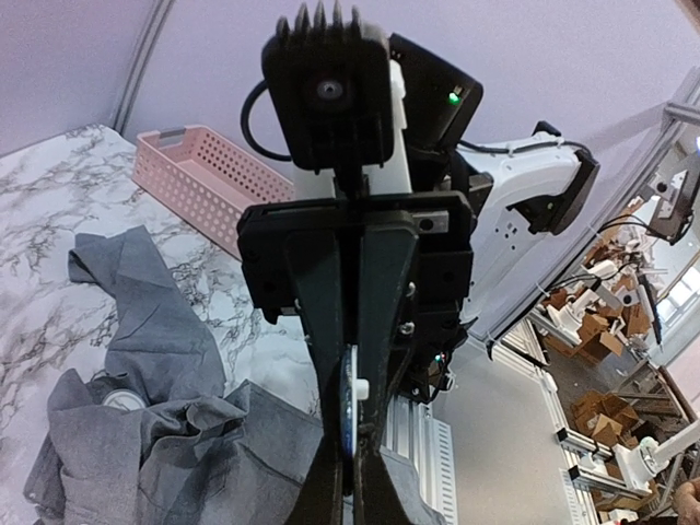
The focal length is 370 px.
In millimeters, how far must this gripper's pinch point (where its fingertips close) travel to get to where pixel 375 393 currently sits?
18

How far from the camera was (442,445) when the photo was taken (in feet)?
1.716

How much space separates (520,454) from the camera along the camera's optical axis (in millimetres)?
599

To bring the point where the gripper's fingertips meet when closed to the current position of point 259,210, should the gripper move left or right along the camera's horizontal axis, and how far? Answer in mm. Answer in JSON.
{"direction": "left", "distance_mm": 38}

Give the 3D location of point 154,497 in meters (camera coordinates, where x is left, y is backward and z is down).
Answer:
(0.157, -0.233, 0.196)

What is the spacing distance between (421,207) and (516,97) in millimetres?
613

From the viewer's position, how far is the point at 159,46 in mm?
641

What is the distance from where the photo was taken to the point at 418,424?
1.750ft

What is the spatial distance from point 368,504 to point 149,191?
2.097 ft

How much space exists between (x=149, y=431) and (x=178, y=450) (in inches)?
2.12

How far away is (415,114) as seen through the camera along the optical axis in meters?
0.192

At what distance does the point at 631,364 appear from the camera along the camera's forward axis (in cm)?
342.9

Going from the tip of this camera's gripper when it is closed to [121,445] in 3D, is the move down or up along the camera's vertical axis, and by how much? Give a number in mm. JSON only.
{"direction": "down", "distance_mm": 80}

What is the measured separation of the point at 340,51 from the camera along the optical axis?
0.089m

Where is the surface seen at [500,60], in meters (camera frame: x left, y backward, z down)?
(-0.284, -0.588, -0.364)

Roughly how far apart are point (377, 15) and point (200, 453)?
711 mm

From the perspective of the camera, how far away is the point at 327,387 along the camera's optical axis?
0.344 ft

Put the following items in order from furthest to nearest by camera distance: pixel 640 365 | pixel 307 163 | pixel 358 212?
pixel 640 365 → pixel 358 212 → pixel 307 163

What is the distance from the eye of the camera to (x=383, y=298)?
118 millimetres

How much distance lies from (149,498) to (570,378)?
372.0 cm

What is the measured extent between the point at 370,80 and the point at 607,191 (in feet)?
2.633

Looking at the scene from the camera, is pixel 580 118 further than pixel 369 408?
Yes

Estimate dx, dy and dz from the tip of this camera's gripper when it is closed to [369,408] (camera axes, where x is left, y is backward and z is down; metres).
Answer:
(-0.006, -0.005, -0.010)

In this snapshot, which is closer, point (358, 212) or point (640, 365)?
point (358, 212)

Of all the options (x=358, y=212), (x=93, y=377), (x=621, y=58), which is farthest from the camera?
(x=621, y=58)

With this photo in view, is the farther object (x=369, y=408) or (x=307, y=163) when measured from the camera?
(x=307, y=163)

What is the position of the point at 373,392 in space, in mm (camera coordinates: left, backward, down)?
(-7, -101, 39)
